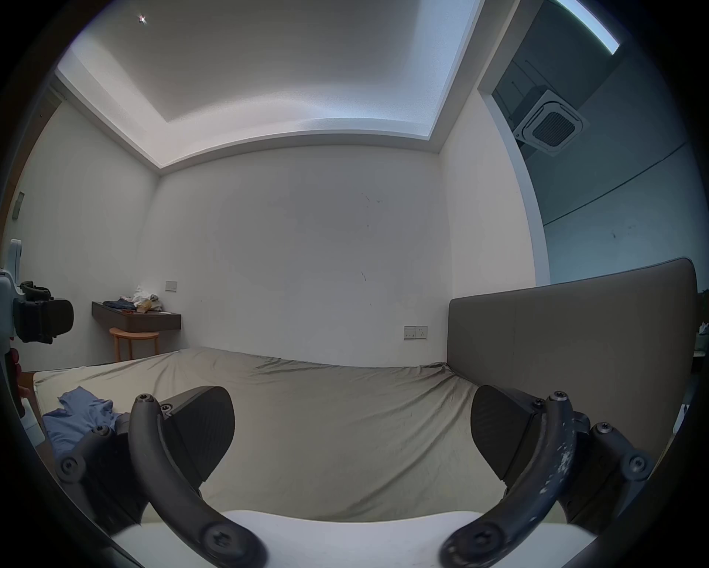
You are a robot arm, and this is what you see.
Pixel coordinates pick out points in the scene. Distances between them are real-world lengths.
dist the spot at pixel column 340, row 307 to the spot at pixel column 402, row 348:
1.8 ft
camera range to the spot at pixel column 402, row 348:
4.7 ft
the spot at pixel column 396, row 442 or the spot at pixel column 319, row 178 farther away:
the spot at pixel column 319, row 178
